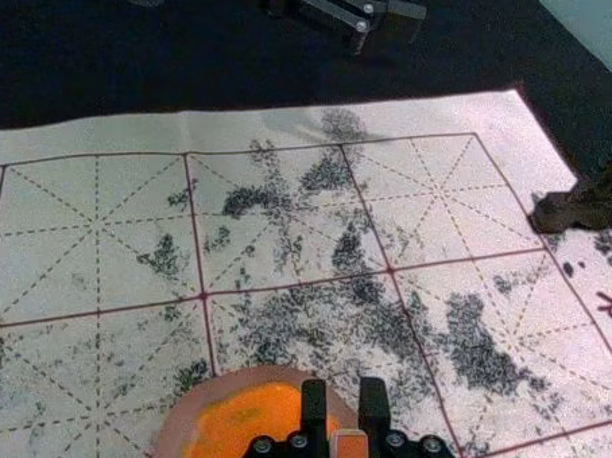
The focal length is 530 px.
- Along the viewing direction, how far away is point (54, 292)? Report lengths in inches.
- 10.0 inches
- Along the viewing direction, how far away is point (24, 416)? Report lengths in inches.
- 8.6 inches
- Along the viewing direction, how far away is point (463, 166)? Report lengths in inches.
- 13.4 inches
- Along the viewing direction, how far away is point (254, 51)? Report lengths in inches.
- 15.4 inches
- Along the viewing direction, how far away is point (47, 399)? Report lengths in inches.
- 8.8 inches
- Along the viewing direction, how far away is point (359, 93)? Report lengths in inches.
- 14.7 inches
